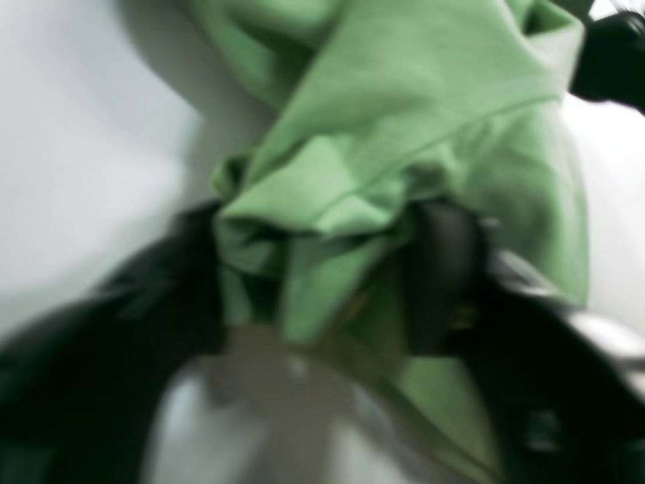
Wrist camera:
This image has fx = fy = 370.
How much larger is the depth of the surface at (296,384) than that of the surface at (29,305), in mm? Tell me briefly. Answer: 25 mm farther.
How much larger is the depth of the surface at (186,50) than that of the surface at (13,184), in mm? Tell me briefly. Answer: 30 mm farther.
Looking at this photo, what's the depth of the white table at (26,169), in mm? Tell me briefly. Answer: Somewhere near 89 mm.
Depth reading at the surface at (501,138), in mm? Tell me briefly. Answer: Around 99 mm.
